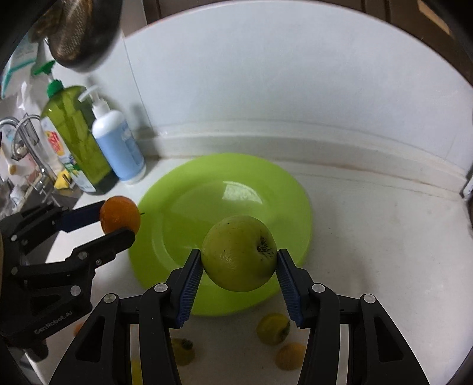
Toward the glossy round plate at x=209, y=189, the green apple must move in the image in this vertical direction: up.
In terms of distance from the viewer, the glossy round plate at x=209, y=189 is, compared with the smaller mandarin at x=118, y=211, farther.
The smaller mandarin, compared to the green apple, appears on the left side in the image.
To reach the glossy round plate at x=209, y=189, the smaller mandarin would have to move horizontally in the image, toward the right.
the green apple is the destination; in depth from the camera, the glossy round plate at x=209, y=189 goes closer
